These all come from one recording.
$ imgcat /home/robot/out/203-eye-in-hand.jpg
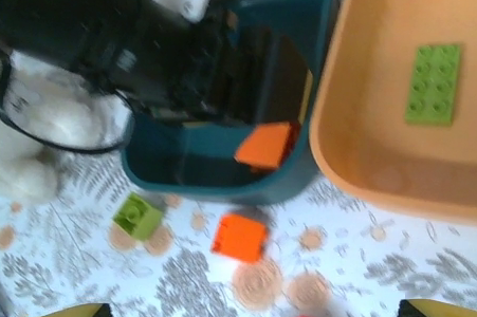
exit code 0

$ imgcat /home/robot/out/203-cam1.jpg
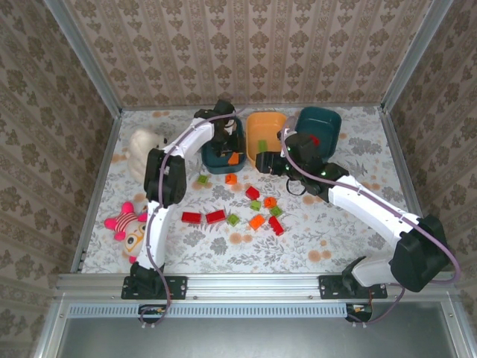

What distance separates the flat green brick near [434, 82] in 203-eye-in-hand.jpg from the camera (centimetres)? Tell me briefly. Roughly 30.2 centimetres from the viewpoint.
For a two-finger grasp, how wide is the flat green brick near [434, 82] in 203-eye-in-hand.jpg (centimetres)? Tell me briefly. 3.3 centimetres or so.
